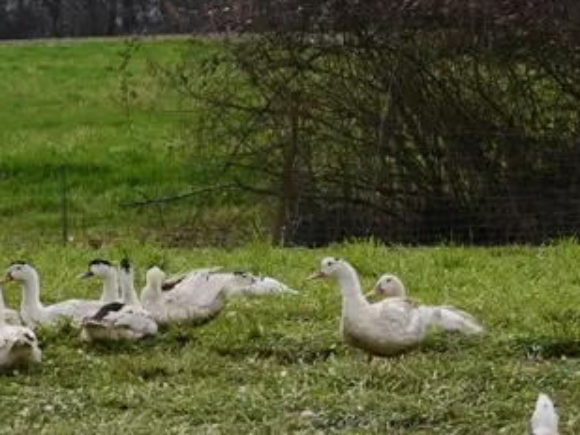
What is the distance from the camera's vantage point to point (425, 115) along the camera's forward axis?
1881cm

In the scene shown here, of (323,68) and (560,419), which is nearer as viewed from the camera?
(560,419)

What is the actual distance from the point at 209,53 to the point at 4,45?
25.7 meters

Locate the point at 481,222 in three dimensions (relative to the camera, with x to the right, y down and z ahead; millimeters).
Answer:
(1856, 47, 18503)

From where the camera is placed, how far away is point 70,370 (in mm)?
10638

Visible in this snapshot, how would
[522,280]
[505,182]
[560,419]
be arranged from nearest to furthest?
[560,419], [522,280], [505,182]

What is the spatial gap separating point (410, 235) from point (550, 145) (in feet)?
5.30

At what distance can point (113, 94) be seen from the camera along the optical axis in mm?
31737

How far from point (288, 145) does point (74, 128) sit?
33.2 ft

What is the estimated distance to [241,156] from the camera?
19.5 meters

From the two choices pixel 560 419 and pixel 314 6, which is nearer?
pixel 560 419

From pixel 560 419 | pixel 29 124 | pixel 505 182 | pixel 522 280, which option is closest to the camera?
pixel 560 419

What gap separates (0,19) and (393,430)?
176 feet

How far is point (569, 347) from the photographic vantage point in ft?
35.4

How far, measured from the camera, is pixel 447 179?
18.8 metres

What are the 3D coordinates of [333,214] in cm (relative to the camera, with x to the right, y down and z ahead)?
(42, -3, 1879)

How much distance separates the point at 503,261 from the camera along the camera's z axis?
603 inches

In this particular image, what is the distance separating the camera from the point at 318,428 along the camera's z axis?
8855mm

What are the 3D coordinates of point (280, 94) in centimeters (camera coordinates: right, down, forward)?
(-10, -124, 1915)

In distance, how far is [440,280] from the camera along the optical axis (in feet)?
46.4

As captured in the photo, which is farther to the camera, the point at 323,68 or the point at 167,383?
the point at 323,68

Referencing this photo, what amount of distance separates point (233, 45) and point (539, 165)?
11.1 ft

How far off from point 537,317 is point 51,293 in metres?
3.88
